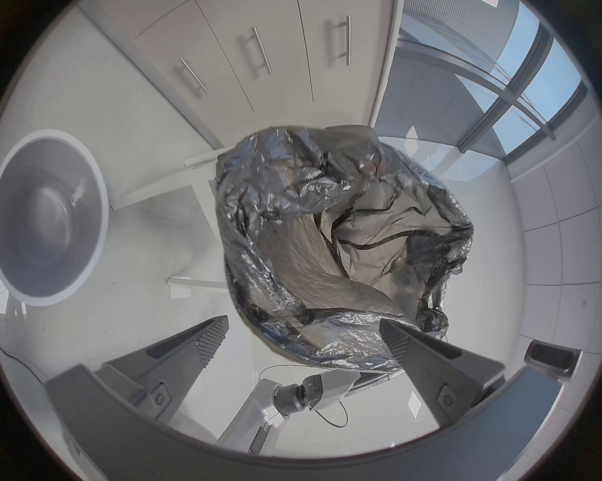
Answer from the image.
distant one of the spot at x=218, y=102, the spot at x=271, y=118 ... the spot at x=271, y=118
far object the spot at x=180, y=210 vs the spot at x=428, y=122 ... the spot at x=428, y=122
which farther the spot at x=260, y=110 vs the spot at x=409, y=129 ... the spot at x=409, y=129
